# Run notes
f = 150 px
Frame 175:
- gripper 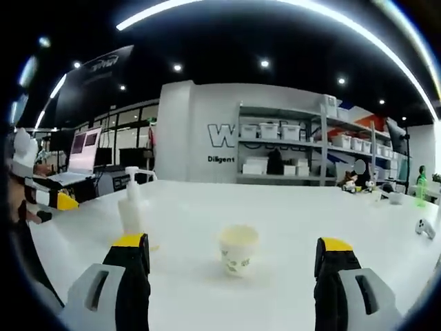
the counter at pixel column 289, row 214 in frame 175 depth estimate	54.1 cm
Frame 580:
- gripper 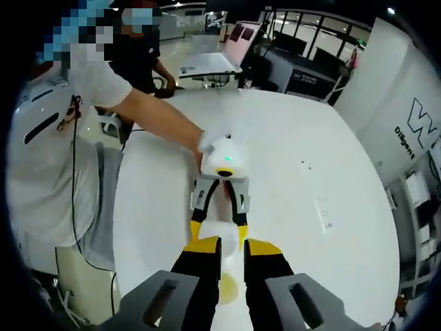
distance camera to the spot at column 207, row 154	22.0 cm
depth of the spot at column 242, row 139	47.3 cm
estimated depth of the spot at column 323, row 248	31.0 cm
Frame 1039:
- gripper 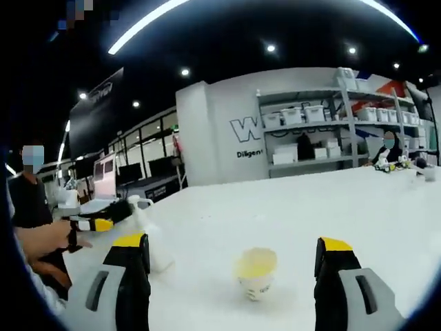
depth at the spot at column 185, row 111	291.7 cm
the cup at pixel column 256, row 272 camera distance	16.8 cm
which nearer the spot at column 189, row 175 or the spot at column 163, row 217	The spot at column 163, row 217
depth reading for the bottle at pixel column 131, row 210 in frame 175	23.5 cm
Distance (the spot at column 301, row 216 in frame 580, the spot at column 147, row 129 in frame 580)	46.5 cm
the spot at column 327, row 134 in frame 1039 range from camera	245.5 cm
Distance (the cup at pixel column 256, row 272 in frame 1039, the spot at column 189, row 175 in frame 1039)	310.1 cm
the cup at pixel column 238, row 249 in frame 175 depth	20.8 cm
